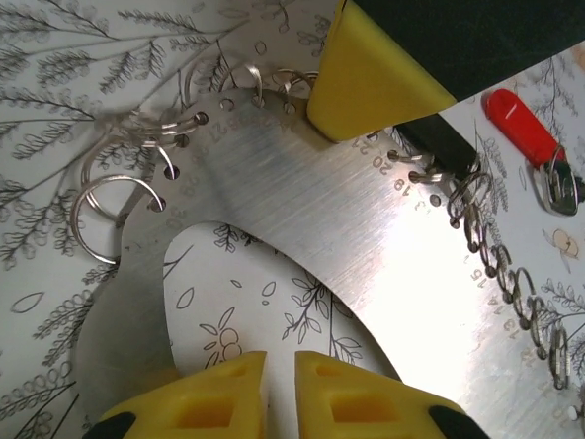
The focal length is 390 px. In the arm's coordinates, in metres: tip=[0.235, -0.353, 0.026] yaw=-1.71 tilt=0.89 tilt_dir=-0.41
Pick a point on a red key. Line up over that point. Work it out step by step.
Red key: pixel (519, 123)
Where the gripper would land: (269, 370)
Error right in the picture ≈ 0.115 m
Error up in the picture ≈ 0.103 m
Picture right, in the arm's axes = (cos(yaw), sin(yaw)) = (cos(-1.71), sin(-1.71)) = (-0.139, -0.990)
Picture up, in the arm's axes = (-sin(yaw), cos(yaw)) = (0.990, -0.139)
Move = error right * picture right + error up * picture up = 0.115 * (-0.139, -0.990) + 0.103 * (0.990, -0.139) = (0.086, -0.128) m
Target = tip + move = (0.235, -0.353) + (0.086, -0.128) = (0.321, -0.481) m
Distance to move = sqrt(0.086^2 + (-0.128)^2) = 0.154 m
Already lined up (within 0.02 m)? 0.154 >= 0.02, so no
